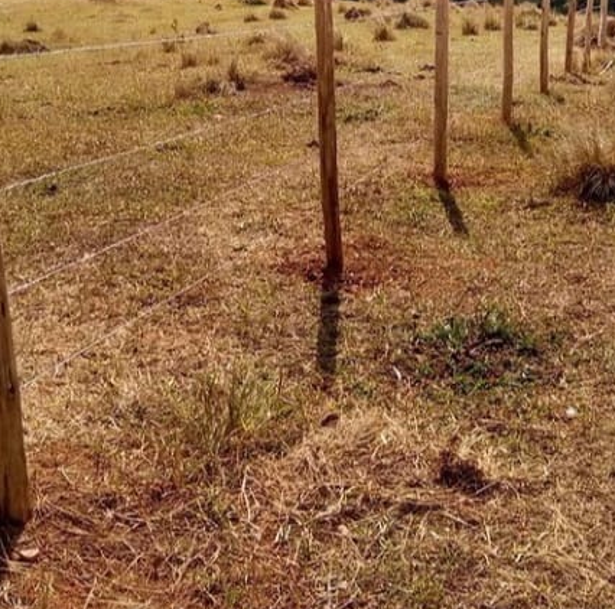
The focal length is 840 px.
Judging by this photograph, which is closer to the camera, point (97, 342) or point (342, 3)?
point (97, 342)

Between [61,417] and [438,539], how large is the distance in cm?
177

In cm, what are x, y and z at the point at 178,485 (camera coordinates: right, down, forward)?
(-50, 70, 340)

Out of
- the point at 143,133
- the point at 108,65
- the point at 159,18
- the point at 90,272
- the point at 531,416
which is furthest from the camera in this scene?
the point at 159,18

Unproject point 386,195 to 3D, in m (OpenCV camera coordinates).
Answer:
(0.64, -0.89, 6.80)

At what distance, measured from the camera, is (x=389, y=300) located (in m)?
4.95

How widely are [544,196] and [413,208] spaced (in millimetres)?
1147

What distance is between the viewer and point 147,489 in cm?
339

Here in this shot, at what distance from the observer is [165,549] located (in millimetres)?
3110

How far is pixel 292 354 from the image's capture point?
4.40 m

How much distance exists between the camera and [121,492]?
11.1 feet

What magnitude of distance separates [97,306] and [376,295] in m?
1.61

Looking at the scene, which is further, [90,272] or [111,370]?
[90,272]

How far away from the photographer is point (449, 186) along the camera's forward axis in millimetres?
6973

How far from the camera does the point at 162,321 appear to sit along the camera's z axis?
476cm

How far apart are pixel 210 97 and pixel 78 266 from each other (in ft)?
18.5

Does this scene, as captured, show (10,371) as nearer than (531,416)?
Yes

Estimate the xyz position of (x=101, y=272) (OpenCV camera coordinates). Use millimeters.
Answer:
(-1281, -211, 5425)

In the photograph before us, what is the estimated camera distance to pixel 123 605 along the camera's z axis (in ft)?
9.48

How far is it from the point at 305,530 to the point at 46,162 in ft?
18.8

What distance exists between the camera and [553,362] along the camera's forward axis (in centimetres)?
427

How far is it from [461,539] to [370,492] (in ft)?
1.37

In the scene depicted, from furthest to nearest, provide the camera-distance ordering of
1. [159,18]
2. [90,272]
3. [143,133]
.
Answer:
[159,18]
[143,133]
[90,272]
